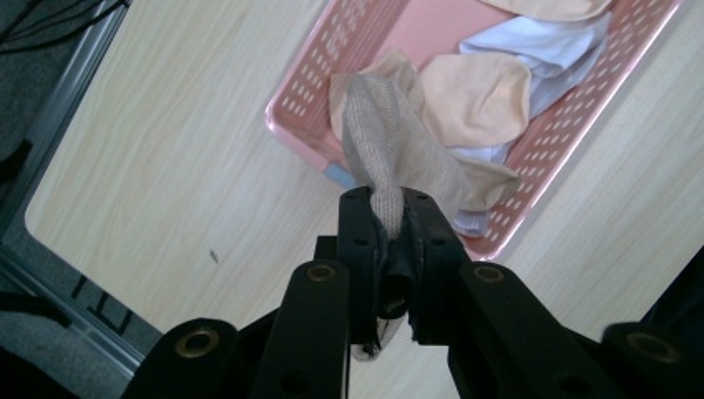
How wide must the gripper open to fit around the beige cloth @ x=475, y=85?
8.7 centimetres.
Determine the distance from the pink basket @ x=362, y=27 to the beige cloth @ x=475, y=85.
12.0 centimetres.
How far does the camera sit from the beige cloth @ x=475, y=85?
31.1 centimetres.
